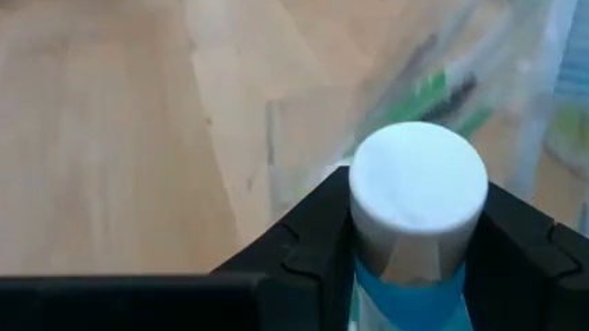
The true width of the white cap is 2.2 centimeters.
